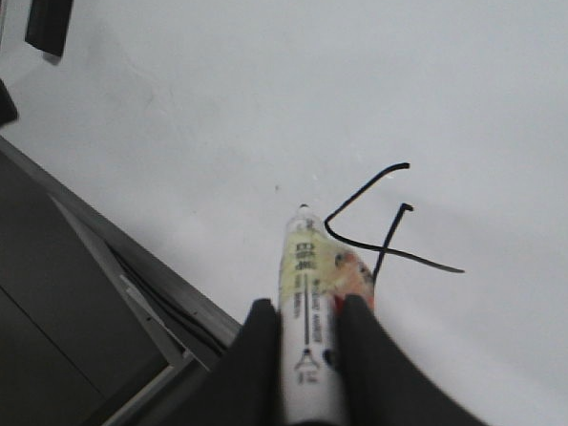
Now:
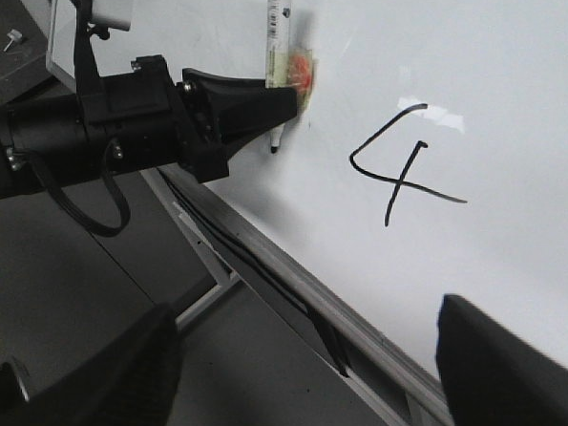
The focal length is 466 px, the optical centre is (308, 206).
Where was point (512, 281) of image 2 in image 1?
[525, 363]
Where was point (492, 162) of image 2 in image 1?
[489, 226]
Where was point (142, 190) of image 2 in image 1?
[86, 263]
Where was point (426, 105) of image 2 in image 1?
[407, 165]
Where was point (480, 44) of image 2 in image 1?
[465, 99]
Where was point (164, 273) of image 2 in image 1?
[109, 355]
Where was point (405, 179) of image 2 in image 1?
[390, 246]
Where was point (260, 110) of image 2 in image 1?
moved
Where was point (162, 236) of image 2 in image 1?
[108, 313]
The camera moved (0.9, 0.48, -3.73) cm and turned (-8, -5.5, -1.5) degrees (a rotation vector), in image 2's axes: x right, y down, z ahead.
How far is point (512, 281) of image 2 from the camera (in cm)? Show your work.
Same point in image 1: (525, 363)
Lens distortion: small
With the camera's turn undone = (525, 363) rotated by (8, 5.5, 1.5) degrees = (569, 305)
Shift in x = 569 - 512 = 57 px
Pixels from centre = 569 - 308 = 261 px
Depth = (focal length * move right - pixels from centre * move ahead) / shift = (466 * 0.9 - 261 * (-3.73)) / 57 = (419.4 - (-973.53)) / 57 = 1392.93 / 57 = 24.4 cm
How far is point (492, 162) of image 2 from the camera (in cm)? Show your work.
Same point in image 1: (489, 226)
Lens distortion: small
With the camera's turn undone = (489, 226) rotated by (8, 5.5, 1.5) degrees = (544, 166)
Shift in x = 544 - 492 = 52 px
Pixels from centre = 544 - 308 = 236 px
Depth = (focal length * move right - pixels from centre * move ahead) / shift = (466 * 0.9 - 236 * (-3.73)) / 52 = (419.4 - (-880.28)) / 52 = 1299.68 / 52 = 25.0 cm
